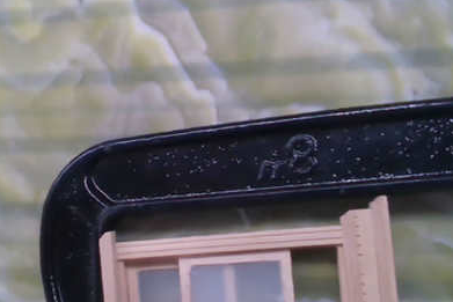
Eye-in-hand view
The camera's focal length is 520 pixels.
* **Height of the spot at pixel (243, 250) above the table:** 2 centimeters
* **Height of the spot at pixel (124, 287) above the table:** 2 centimeters
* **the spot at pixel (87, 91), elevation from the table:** 0 centimeters
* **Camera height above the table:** 29 centimeters
